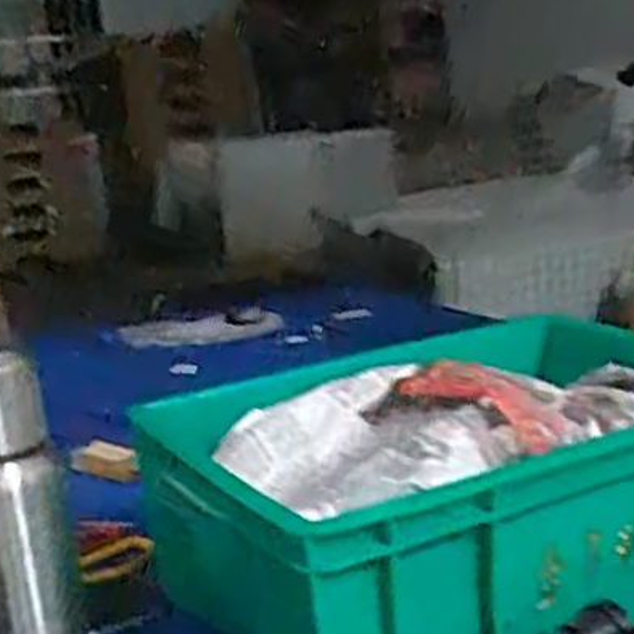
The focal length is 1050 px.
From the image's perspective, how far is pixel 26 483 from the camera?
548mm

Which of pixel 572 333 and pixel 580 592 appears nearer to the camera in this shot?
pixel 580 592

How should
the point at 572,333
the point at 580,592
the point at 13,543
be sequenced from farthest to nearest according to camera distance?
1. the point at 572,333
2. the point at 580,592
3. the point at 13,543

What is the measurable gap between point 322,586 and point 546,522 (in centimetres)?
14.4

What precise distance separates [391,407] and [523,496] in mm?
203

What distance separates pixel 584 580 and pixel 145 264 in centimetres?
58.2

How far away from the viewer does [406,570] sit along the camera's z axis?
0.558 metres

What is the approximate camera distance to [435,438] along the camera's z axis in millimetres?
651

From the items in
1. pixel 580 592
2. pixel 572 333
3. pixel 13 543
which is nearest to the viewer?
pixel 13 543

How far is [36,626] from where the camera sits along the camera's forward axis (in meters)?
0.561

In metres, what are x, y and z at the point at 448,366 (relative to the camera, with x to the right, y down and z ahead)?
(0.098, 0.038, 0.786)

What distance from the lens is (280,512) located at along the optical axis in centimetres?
55.3

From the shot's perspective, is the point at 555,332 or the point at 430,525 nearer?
the point at 430,525

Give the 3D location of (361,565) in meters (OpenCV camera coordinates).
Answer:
(0.023, 0.131, 0.546)

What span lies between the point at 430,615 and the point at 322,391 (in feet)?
0.833

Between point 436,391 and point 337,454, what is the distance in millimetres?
87

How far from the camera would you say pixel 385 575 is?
554 mm

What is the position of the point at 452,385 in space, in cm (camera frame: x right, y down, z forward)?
(9.9, 5.1, 76.4)

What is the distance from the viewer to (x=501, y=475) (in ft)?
1.887

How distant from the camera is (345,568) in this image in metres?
0.542

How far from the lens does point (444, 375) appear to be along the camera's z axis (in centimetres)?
78.1

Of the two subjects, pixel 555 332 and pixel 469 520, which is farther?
pixel 555 332

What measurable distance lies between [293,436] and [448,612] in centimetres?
22.2
